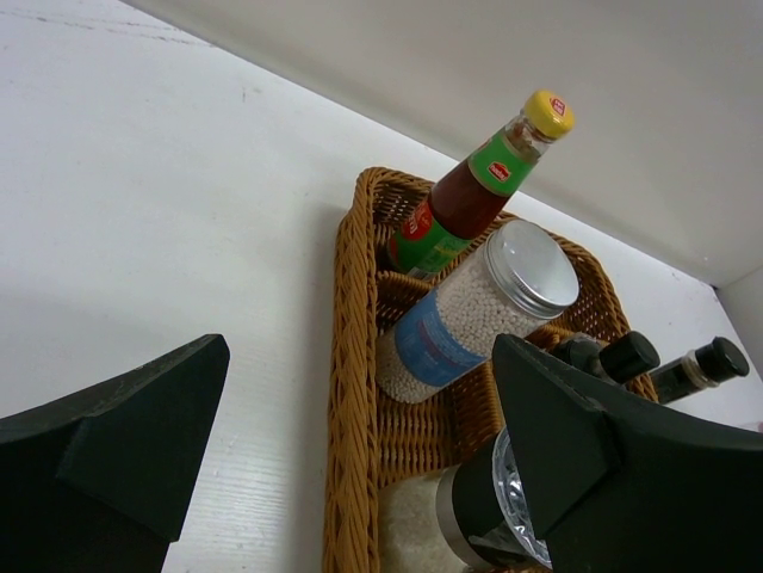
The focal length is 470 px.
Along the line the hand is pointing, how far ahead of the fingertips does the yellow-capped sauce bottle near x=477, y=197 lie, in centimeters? approx. 17.8 cm
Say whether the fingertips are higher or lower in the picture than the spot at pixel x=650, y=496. higher
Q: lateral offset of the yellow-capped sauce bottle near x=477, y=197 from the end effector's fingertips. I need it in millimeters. right by 78 mm
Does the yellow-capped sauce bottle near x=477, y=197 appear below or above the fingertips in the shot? above
